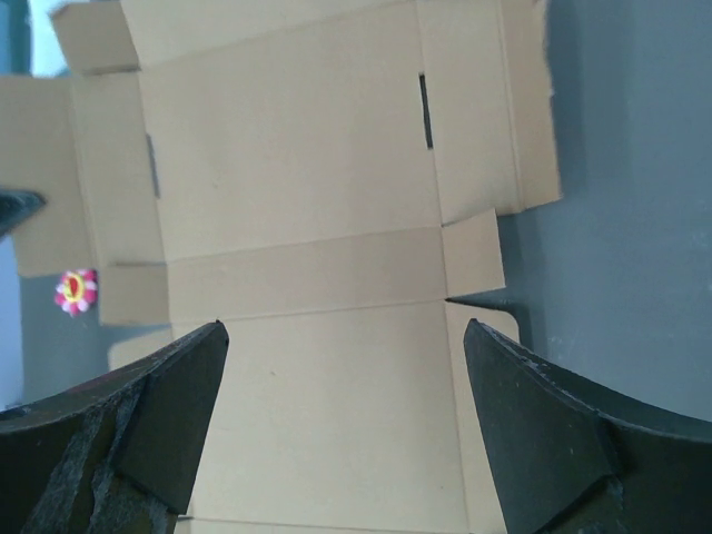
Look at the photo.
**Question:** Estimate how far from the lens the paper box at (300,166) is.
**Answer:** about 0.385 m

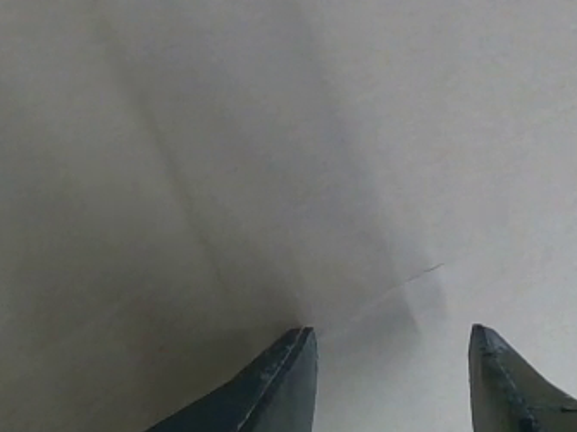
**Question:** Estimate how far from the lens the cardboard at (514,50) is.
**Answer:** about 0.154 m

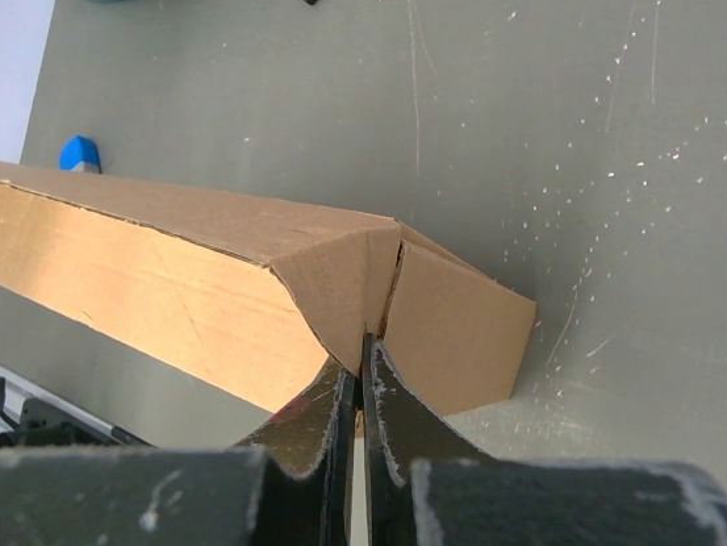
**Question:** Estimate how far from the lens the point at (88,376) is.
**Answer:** about 0.533 m

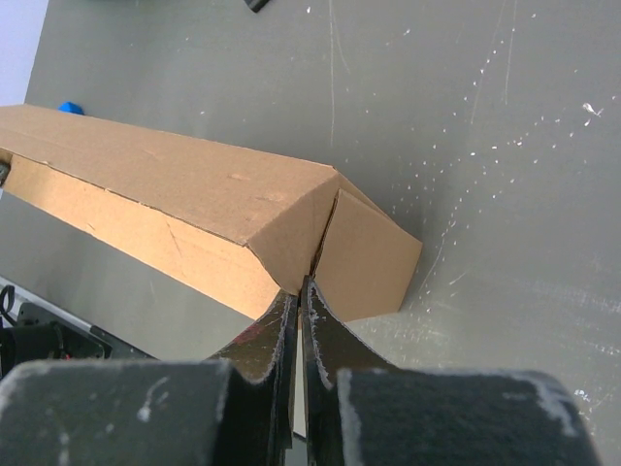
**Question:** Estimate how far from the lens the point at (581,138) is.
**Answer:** about 0.268 m

